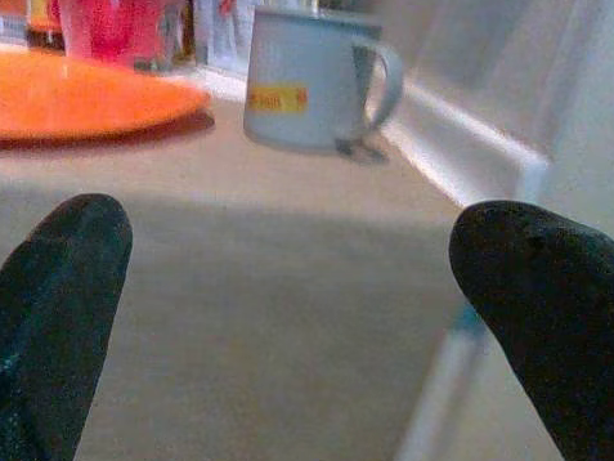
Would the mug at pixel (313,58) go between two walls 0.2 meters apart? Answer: Yes
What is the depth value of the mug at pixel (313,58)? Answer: 29.6 centimeters
